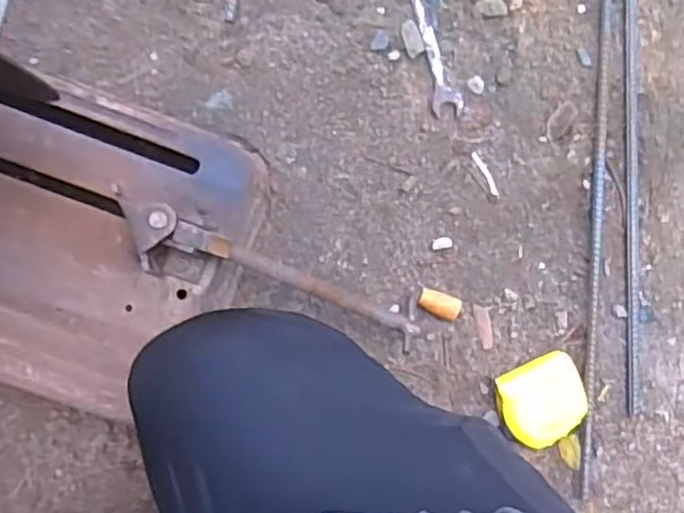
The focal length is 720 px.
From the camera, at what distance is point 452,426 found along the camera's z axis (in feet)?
1.424

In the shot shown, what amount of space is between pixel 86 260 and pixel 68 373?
10.1 cm

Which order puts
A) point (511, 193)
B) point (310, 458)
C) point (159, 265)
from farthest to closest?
point (511, 193) → point (159, 265) → point (310, 458)

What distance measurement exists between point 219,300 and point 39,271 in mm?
157

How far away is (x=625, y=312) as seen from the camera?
0.726 m

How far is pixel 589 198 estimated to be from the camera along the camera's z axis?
73.4 cm

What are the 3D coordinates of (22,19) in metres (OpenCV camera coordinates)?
(-0.315, -0.236, 0.790)

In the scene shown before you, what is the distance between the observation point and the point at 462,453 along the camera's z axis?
0.424m

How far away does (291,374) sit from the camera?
46.8 cm

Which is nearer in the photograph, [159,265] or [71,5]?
[159,265]

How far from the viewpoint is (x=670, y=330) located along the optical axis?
0.726 metres

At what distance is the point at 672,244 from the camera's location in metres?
0.731

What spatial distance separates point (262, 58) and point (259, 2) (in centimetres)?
5.7

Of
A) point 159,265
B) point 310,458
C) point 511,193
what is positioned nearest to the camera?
point 310,458

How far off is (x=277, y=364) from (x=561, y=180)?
409mm

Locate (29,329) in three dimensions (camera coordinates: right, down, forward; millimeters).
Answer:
(-276, 67, 685)

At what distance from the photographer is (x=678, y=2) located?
757 mm

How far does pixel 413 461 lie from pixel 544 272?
36.4cm

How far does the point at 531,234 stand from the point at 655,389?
0.696 feet

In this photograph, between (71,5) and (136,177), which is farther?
(71,5)

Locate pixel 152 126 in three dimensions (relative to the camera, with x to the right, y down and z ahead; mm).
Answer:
(-168, -117, 692)

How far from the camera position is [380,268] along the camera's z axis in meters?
0.738

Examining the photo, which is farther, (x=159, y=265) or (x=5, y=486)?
(x=5, y=486)
